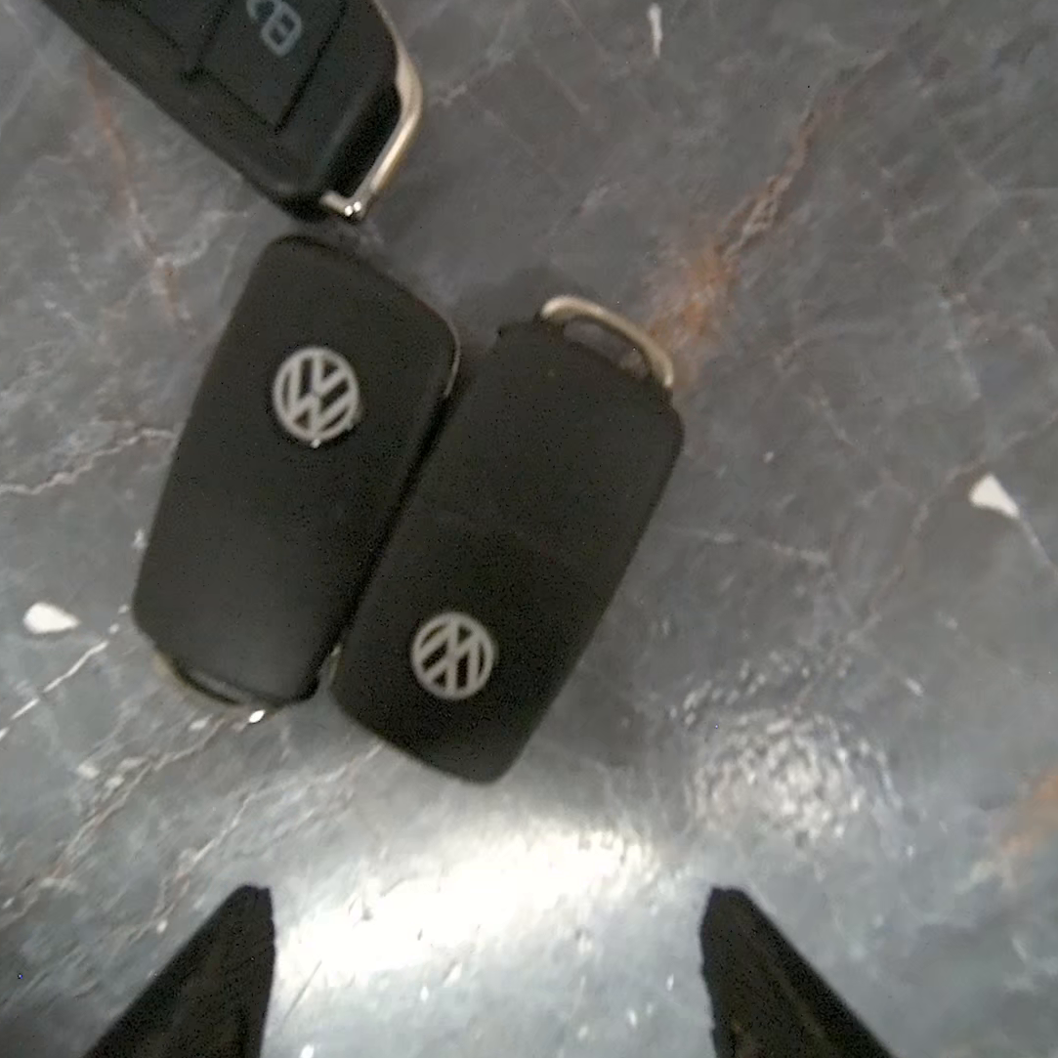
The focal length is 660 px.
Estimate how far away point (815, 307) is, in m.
0.103
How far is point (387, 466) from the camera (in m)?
0.096
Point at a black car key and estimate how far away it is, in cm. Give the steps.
Pixel: (548, 461)
Edges: (415, 485), (615, 586)
Apparent size = sqrt((615 - 415)^2 + (586 - 485)^2) = 224 px
True size ≈ 3.3 cm
Depth = focal length * true size / apparent size = 660 * 3.3 / 224 = 9.7 cm
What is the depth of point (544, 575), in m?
0.097
